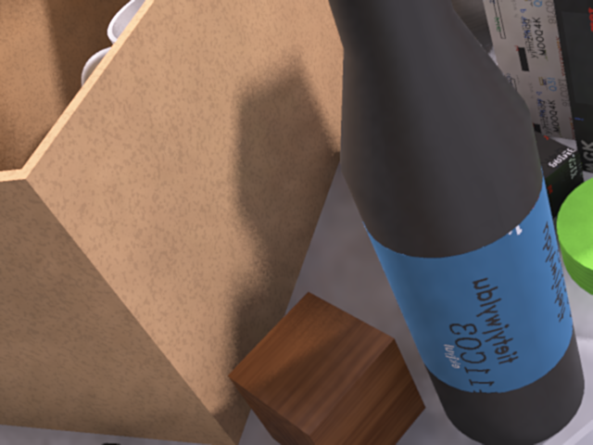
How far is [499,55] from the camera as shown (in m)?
0.405

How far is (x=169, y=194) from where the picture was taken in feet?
1.042

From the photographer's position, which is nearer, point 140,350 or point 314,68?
point 140,350

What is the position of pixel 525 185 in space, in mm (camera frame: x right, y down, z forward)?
(68, -11, 230)

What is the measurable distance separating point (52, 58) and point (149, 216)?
1.195ft

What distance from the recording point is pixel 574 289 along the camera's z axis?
35.1cm

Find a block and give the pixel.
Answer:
(328, 380)

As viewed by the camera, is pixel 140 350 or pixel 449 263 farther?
pixel 140 350

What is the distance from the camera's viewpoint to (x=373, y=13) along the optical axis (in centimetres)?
19.7

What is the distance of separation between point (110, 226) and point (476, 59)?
0.475 ft

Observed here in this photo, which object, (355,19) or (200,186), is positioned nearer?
(355,19)

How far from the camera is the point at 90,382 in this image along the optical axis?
1.146 ft

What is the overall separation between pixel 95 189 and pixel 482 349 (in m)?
0.147

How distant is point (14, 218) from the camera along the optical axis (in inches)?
10.52

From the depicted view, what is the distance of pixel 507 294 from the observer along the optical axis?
0.248 metres

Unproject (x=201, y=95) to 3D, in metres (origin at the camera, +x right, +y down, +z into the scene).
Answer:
(-0.042, -0.056, 0.343)

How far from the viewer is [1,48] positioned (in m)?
0.571

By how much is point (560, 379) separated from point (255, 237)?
6.22 inches
